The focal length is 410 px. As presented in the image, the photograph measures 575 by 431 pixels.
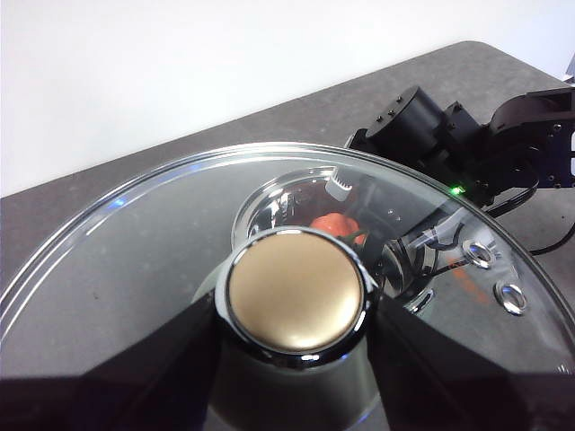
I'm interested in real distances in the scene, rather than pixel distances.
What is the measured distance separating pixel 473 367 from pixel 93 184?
2.574ft

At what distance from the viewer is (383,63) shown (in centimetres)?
98.5

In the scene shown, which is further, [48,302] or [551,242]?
[551,242]

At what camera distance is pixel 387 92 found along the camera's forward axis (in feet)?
3.010

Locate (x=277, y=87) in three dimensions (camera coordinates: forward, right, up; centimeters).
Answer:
(87.9, -3.6, 27.7)

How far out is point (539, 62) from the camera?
1.237 metres

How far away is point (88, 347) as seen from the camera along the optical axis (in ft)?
0.600

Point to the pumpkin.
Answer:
(331, 222)

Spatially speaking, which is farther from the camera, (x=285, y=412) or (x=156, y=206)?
(x=156, y=206)

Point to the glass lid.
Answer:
(135, 260)

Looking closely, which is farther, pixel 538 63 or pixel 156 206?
pixel 538 63

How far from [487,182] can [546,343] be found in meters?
0.221

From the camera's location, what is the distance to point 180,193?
0.194 meters

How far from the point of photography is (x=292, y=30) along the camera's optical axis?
31.91 inches

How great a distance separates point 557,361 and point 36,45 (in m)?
0.725

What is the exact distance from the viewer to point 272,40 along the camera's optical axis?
0.803 metres

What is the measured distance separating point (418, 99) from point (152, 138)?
0.601 m

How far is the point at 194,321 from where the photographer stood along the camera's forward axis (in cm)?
10.3

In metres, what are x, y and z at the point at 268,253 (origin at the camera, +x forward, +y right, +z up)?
(0.116, -0.007, -0.011)
